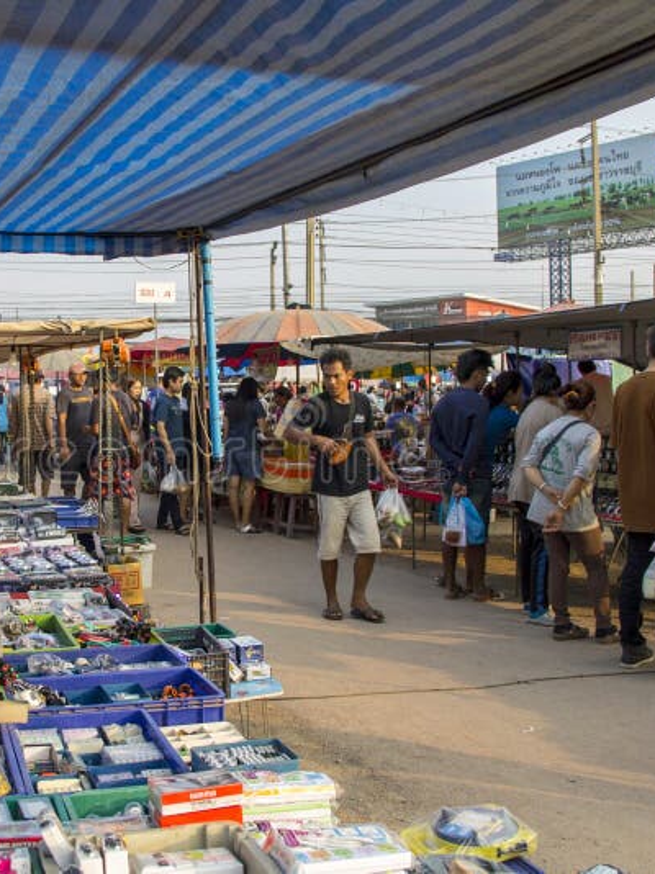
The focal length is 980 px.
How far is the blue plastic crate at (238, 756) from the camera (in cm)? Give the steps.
Edges: (191, 756), (298, 756)
Actual span ≈ 34.2 cm
Span in the image = 298 - 191 = 107 px
Distance from the camera = focal length × actual span / span in the image = 980 × 34.2 / 107 = 313.2 cm
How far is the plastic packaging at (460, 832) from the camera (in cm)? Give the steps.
Edges: (400, 834), (536, 834)
Actual span ≈ 35.6 cm
Span in the image = 536 - 400 = 136 px
Distance from the camera = focal length × actual span / span in the image = 980 × 35.6 / 136 = 256.5 cm
